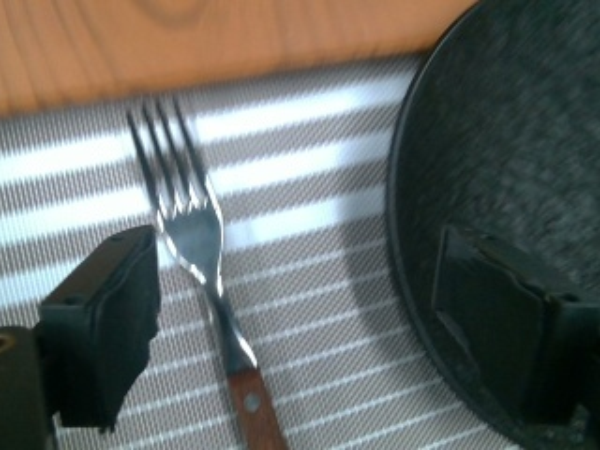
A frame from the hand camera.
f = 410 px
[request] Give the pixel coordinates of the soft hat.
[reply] not in frame
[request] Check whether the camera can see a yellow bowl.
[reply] nope
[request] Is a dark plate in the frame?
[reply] yep
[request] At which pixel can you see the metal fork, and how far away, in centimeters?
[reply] (194, 233), 16 centimetres
